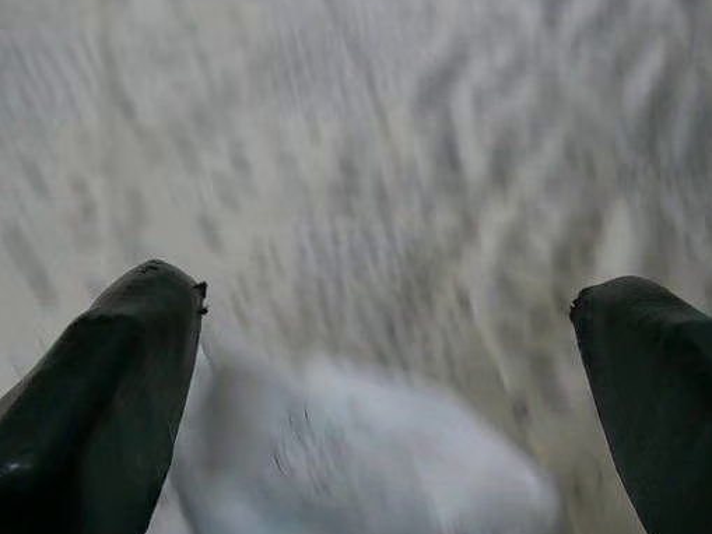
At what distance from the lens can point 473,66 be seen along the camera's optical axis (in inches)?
10.03

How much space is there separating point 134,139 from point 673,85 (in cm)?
24.9

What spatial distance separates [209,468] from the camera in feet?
0.410

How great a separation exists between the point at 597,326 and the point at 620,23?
27.3cm

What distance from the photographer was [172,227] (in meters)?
0.171

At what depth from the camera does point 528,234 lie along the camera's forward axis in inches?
7.75

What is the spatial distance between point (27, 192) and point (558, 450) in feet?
0.557

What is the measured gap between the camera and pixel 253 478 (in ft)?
0.413

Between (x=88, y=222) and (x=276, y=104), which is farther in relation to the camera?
(x=276, y=104)

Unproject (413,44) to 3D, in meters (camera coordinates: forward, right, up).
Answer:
(0.257, 0.026, 0.101)

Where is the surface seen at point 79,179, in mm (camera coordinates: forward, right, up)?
(176, -87, 27)

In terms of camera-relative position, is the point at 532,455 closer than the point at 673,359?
No

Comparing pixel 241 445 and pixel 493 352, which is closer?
pixel 241 445

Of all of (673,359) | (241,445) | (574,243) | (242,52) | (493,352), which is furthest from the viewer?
(242,52)

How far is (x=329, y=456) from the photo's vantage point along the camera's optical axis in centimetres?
13.3

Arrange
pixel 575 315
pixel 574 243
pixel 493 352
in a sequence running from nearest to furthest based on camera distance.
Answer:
pixel 575 315, pixel 493 352, pixel 574 243

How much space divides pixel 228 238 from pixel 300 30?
0.123 meters

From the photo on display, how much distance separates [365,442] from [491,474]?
0.107ft

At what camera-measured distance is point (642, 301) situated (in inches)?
3.42

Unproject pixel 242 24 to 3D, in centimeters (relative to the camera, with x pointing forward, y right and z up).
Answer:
(24.4, -4.9, 10.5)

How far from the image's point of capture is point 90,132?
0.189 m

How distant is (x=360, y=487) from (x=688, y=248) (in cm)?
15.4

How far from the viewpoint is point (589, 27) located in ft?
0.981
